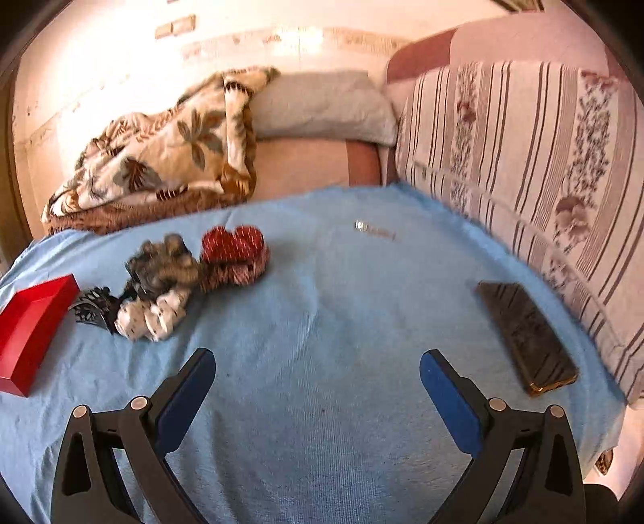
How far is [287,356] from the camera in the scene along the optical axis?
0.207 metres

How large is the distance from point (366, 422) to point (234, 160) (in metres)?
0.552

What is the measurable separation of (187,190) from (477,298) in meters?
0.619

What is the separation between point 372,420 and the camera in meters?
0.153

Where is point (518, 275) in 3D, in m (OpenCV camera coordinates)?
(0.281, -0.006, 0.262)

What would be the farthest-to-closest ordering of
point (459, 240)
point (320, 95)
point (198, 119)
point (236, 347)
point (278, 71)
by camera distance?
1. point (278, 71)
2. point (320, 95)
3. point (198, 119)
4. point (459, 240)
5. point (236, 347)

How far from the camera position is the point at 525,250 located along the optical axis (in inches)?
10.12

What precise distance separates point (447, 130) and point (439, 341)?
1.368 feet

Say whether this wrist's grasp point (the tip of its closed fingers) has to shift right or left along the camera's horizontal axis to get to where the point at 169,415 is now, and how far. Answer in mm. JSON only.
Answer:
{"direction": "left", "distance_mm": 49}

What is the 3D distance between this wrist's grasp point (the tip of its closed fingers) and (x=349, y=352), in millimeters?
86

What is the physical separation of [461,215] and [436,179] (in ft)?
0.311

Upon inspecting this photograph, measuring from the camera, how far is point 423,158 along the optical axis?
47.1 cm

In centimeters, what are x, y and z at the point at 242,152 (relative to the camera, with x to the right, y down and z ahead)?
(-16.8, -28.4, 48.5)

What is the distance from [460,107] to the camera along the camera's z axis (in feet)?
1.047

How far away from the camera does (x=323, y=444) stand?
14.1 cm

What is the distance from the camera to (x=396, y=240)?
36.9cm

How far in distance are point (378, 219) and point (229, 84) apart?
0.501 metres

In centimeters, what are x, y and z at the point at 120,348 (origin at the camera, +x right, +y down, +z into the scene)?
(-22.0, 7.6, 20.5)

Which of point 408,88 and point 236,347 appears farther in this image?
point 408,88

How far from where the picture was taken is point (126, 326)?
7.49 inches

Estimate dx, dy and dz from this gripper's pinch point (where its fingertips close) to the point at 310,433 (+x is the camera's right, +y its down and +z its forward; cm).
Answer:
(-0.6, 7.0, 1.9)

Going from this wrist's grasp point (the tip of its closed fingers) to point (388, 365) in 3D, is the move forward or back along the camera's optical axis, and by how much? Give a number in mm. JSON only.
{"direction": "forward", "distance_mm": 62}

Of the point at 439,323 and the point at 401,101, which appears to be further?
the point at 401,101

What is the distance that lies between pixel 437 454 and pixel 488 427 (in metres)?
0.105

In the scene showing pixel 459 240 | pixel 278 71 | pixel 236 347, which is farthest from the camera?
pixel 278 71

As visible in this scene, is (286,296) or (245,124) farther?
(245,124)

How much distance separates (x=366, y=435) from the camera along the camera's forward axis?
0.474 ft
